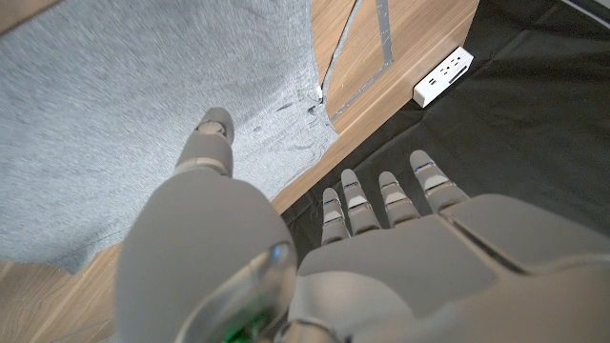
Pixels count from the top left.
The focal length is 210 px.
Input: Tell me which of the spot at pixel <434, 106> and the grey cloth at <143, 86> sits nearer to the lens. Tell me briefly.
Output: The grey cloth at <143, 86> is the nearer one.
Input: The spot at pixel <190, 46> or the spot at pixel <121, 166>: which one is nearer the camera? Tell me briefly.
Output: The spot at pixel <190, 46> is closer to the camera.
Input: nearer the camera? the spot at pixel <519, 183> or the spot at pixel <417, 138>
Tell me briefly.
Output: Should be the spot at pixel <519, 183>.
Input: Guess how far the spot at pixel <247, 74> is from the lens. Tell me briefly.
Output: About 26.5 centimetres.
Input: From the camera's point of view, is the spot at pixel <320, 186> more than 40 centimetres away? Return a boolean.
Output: True
